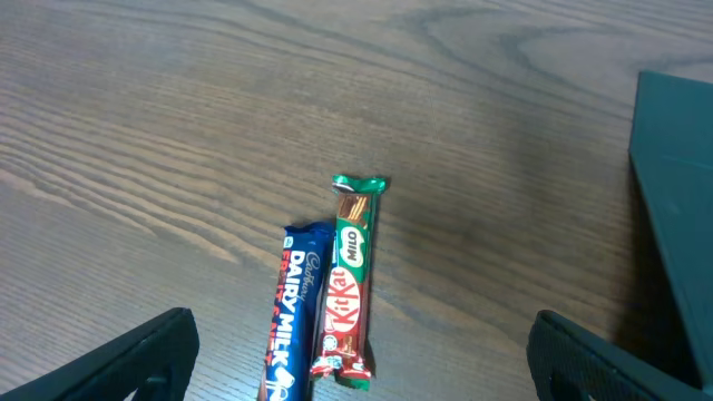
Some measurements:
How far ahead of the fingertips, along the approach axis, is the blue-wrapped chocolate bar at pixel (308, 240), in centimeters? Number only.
14.3
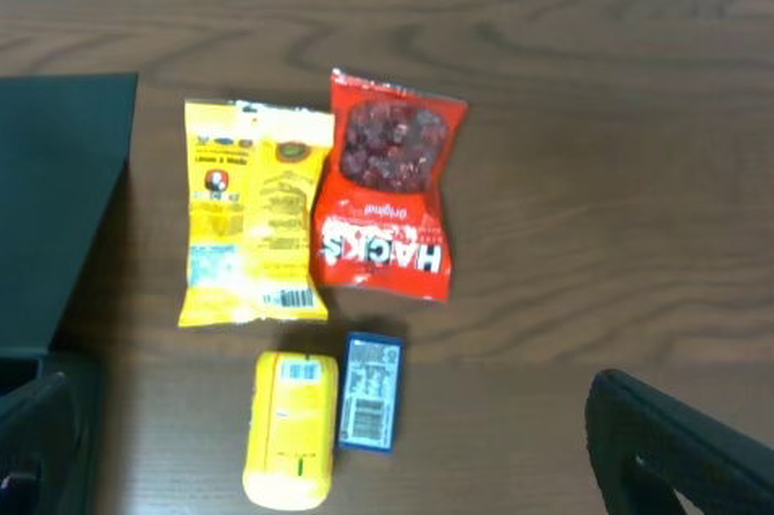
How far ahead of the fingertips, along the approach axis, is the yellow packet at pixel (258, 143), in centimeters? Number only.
31.9
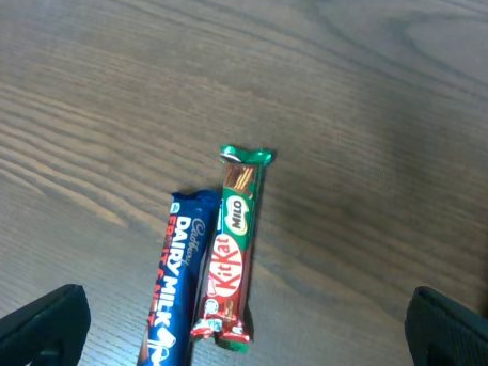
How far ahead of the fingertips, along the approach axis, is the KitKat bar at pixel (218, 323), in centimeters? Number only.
9.2
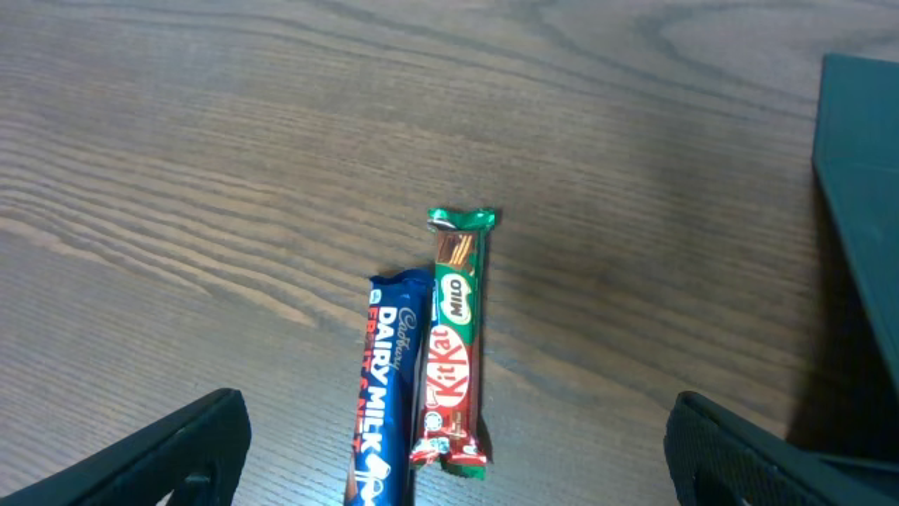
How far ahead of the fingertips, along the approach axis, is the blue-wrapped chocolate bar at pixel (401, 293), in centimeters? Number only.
14.4
